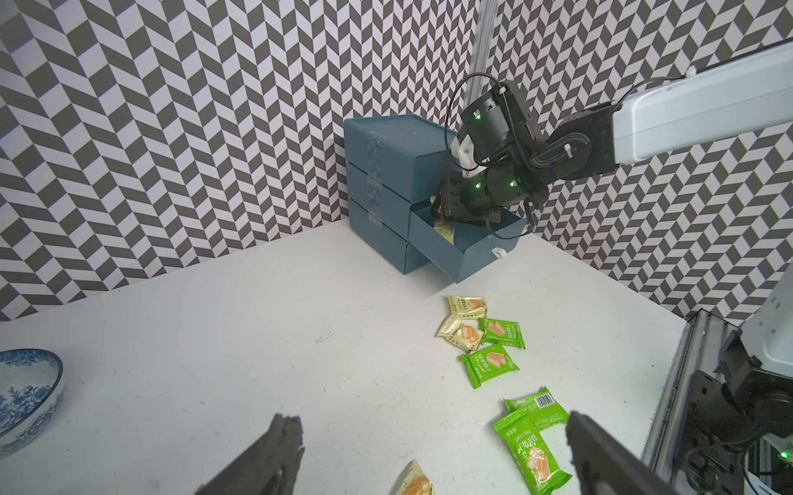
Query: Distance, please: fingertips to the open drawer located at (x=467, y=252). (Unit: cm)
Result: Roughly 36.6 centimeters
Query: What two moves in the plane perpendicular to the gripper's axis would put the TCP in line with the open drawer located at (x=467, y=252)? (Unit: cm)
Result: Right 8.4 centimeters; down 10.3 centimeters
